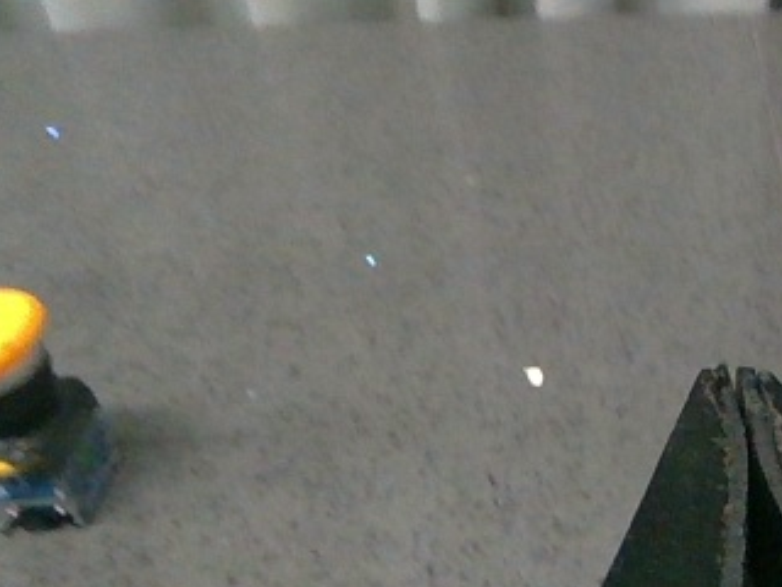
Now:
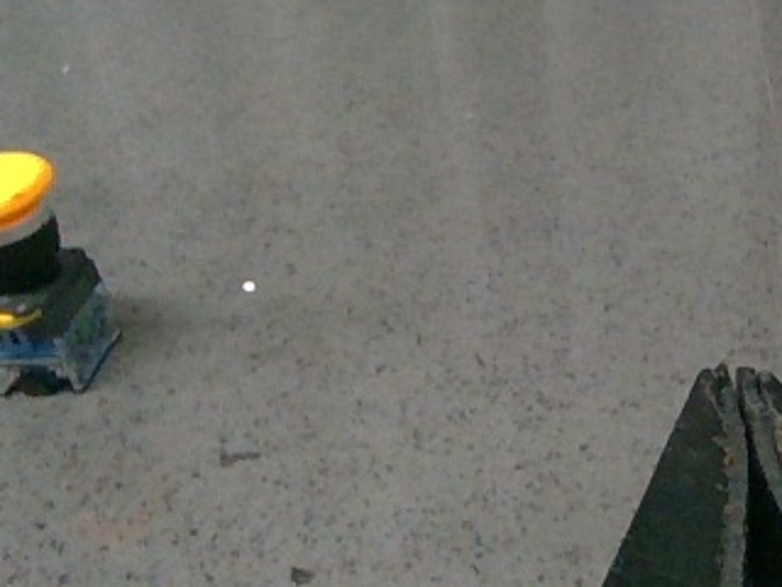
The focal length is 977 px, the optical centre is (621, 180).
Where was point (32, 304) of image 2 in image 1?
[29, 449]
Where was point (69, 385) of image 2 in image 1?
[71, 520]
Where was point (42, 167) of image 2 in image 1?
[31, 306]
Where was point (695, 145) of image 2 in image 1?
[702, 211]
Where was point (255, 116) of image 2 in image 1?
[250, 184]
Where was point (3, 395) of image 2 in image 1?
[4, 531]
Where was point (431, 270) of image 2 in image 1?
[437, 369]
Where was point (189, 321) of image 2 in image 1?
[192, 437]
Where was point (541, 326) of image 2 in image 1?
[552, 436]
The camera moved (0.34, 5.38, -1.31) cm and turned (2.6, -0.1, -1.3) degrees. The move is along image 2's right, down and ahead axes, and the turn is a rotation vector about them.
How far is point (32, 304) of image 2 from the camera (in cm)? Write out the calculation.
In image 1: (29, 449)
Lens distortion: small
Without the rotation = (29, 449) rotated by (-2.6, 0.1, 1.3) degrees = (17, 483)
Shift in y = 483 - 304 = 179 px
Pixels from centre = 483 - 180 = 303 px
Depth = (focal length * move down - pixels from centre * move ahead) / shift = (977 * 5.38 - 303 * (-1.31)) / 179 = (5256.26 - (-396.93)) / 179 = 5653.19 / 179 = 31.6 cm
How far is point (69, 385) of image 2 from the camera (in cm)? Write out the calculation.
In image 1: (71, 520)
Lens distortion: small
Without the rotation = (71, 520) rotated by (-2.6, 0.1, 1.3) degrees = (56, 557)
Shift in y = 557 - 385 = 172 px
Pixels from centre = 557 - 180 = 377 px
Depth = (focal length * move down - pixels from centre * move ahead) / shift = (977 * 5.38 - 377 * (-1.31)) / 172 = (5256.26 - (-493.87)) / 172 = 5750.13 / 172 = 33.4 cm
